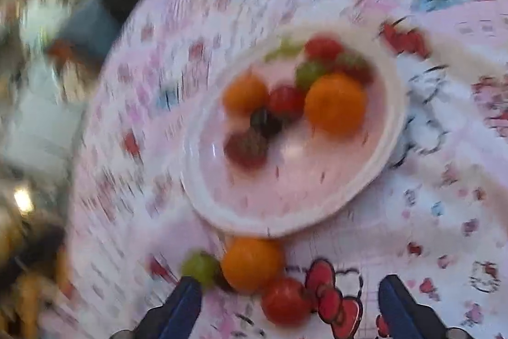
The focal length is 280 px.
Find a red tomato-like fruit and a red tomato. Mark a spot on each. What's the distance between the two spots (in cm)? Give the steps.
Red tomato-like fruit: at (287, 305), depth ≈ 16.8 cm
Red tomato: at (320, 47), depth ≈ 20.8 cm
Gap in the image plane ≈ 19.3 cm
Depth gap = 20.8 − 16.8 = 4.0 cm
Total distance = √(gap in the image plane² + depth gap²) = √(19.3² + 4.0²) = 19.7 cm
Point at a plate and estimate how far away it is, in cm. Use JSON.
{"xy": [313, 174], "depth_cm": 20.9}
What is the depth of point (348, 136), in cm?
20.2
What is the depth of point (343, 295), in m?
0.168
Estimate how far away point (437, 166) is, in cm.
15.2
